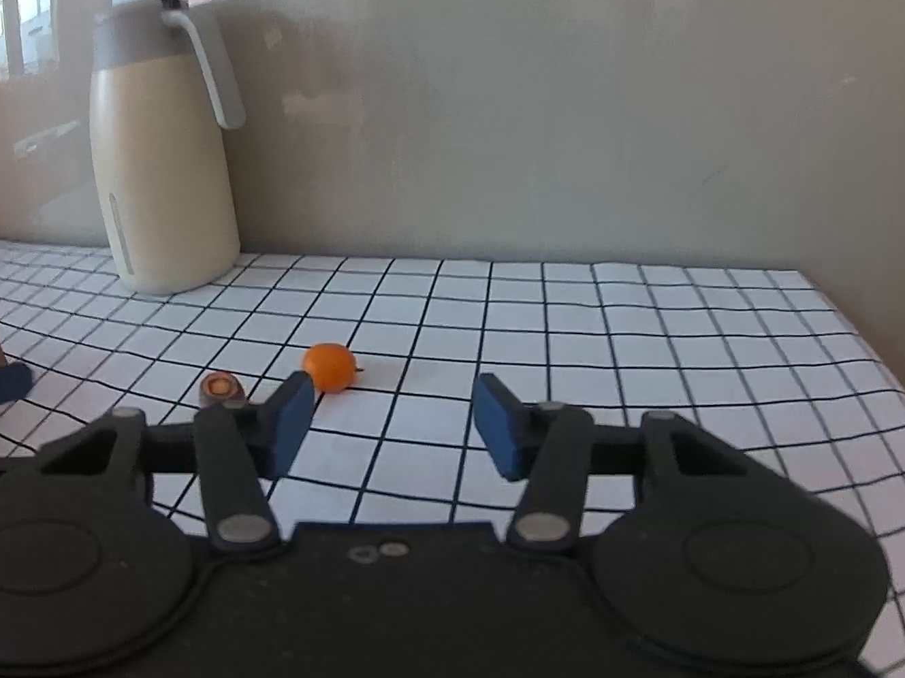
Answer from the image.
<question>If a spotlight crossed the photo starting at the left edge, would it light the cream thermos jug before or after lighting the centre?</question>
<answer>Before</answer>
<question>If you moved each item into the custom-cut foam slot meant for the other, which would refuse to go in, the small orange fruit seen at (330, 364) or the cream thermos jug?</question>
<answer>The cream thermos jug</answer>
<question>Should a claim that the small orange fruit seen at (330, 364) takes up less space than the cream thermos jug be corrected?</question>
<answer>No</answer>
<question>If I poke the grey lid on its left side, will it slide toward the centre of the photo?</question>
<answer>Yes</answer>
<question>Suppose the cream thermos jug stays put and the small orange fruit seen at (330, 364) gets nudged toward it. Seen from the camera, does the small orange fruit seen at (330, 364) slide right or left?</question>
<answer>Left</answer>
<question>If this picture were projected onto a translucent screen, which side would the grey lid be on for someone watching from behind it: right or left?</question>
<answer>Right</answer>
